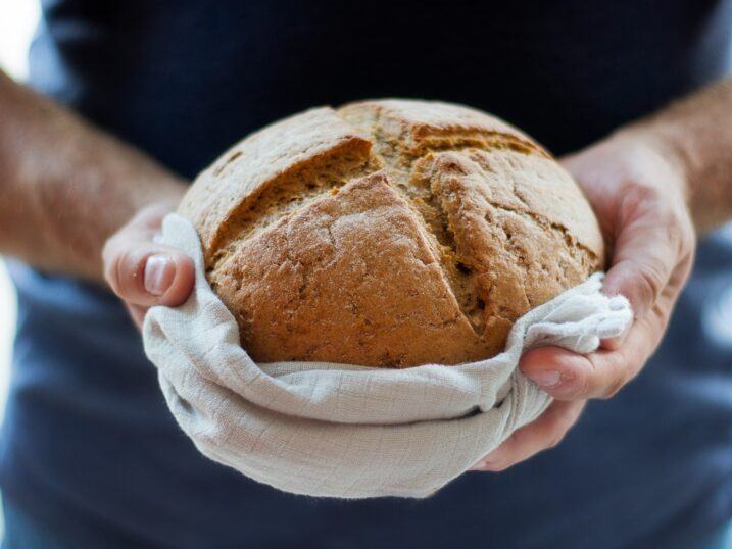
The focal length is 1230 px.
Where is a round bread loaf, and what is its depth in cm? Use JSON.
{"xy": [390, 235], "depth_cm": 60.3}
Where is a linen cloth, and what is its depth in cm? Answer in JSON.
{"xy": [351, 402], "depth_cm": 58.2}
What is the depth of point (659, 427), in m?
0.849
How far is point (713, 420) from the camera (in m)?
0.864
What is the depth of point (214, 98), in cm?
82.0
